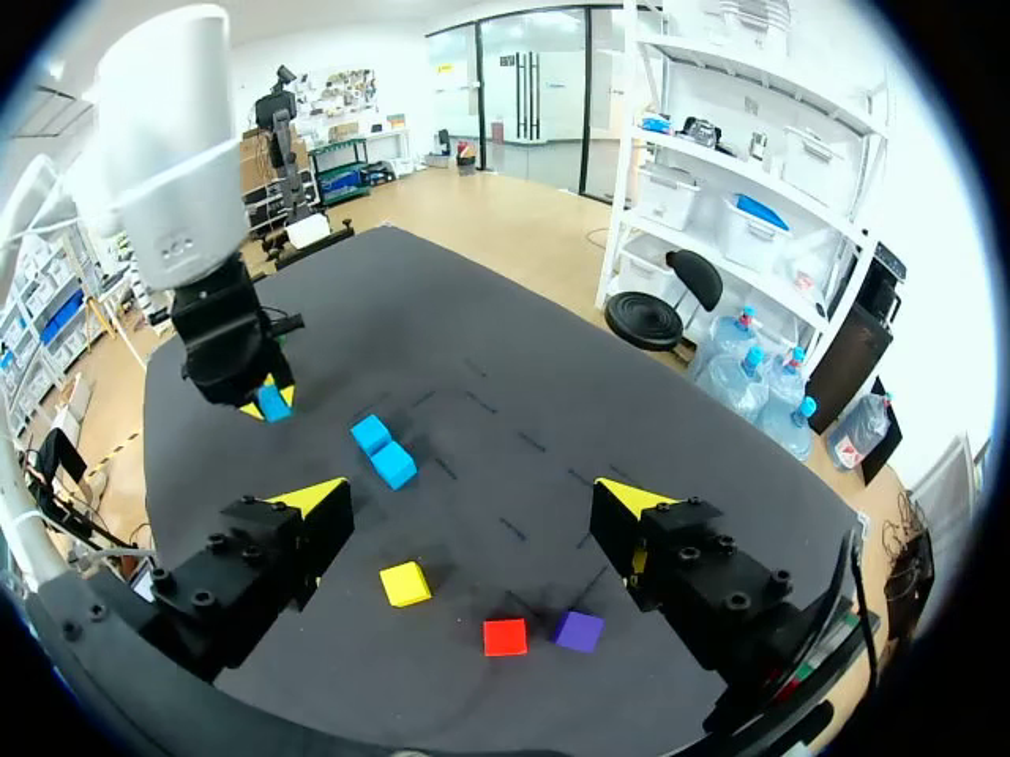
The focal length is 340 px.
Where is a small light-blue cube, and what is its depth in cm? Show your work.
Location: (390, 461)
Edges: (382, 450), (408, 480)
Size in pixels = √((408 - 382)² + (480 - 450)²) = 40 px
Real size ≈ 3.7 cm
Depth = focal length × real size / size in pixels = 340 × 3.7 / 40 = 31.4 cm
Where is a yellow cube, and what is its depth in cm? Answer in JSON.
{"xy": [404, 584], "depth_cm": 21.5}
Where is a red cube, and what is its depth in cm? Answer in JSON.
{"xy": [502, 634], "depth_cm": 18.6}
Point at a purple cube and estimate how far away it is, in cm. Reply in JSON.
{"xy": [579, 630], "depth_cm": 18.4}
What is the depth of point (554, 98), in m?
2.52
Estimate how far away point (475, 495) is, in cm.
30.0
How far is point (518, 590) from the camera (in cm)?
23.5
